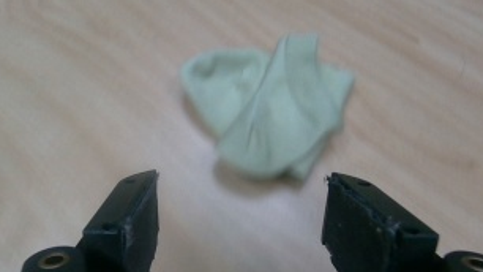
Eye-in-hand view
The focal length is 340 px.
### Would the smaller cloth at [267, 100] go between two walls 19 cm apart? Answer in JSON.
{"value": true}

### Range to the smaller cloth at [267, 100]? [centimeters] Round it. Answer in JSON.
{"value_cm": 20}

